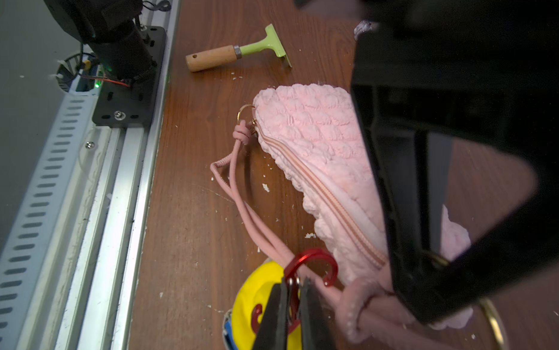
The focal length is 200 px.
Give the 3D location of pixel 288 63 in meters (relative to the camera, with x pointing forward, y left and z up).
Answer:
(0.381, -0.017, 0.196)

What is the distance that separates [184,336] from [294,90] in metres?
0.275

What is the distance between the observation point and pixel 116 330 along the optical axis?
20.8cm

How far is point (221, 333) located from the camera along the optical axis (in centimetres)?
20.6

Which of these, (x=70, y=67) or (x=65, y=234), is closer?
(x=65, y=234)

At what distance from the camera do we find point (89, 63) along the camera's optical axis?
0.989 ft

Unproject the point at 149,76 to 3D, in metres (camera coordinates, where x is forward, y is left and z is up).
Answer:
(0.325, 0.209, 0.148)

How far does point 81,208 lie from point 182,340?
0.191 m

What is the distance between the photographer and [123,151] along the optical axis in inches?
11.24

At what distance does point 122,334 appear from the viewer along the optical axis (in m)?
0.206

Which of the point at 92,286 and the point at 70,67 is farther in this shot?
the point at 70,67

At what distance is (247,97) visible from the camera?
0.346 metres

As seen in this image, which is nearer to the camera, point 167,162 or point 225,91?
point 167,162

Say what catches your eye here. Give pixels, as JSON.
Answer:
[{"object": "pink cord strap", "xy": [241, 205]}]

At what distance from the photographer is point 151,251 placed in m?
0.233

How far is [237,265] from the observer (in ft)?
0.774

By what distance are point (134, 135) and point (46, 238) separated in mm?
147

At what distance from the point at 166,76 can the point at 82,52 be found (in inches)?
4.10
